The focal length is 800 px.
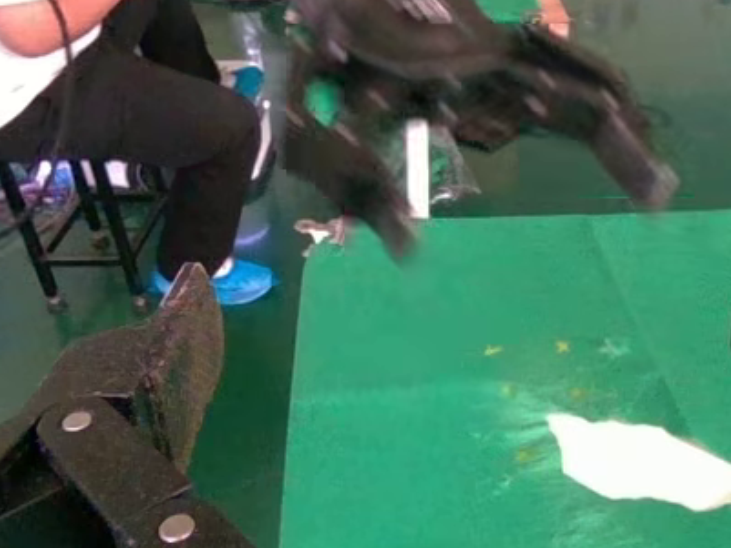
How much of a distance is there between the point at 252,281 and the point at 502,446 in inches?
52.59

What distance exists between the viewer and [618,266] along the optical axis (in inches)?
33.12

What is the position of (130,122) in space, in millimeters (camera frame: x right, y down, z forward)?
(-445, -290, 1536)

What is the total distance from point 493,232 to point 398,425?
0.31 meters

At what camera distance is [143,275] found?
2.00 metres

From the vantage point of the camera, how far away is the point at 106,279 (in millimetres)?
2077

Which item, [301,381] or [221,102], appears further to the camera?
[221,102]

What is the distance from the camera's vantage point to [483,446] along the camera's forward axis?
0.66 meters

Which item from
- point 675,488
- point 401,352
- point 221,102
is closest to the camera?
point 675,488

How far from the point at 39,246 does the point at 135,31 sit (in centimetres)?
57.0

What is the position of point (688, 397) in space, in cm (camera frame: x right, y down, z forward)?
(28.4, 10.9, 68.5)

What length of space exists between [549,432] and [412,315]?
192 mm

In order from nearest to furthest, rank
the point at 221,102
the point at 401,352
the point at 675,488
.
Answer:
1. the point at 675,488
2. the point at 401,352
3. the point at 221,102

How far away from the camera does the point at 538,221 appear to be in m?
0.92

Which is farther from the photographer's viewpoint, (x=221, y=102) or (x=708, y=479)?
(x=221, y=102)

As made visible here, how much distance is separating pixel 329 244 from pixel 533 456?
1.190 ft

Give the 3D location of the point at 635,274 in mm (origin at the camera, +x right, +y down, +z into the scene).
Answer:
(287, 0, 828)

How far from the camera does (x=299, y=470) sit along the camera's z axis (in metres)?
0.65

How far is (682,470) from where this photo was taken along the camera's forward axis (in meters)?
0.62

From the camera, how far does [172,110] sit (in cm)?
156.7

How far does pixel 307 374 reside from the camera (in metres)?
0.74

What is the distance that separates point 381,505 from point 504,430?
0.12 meters
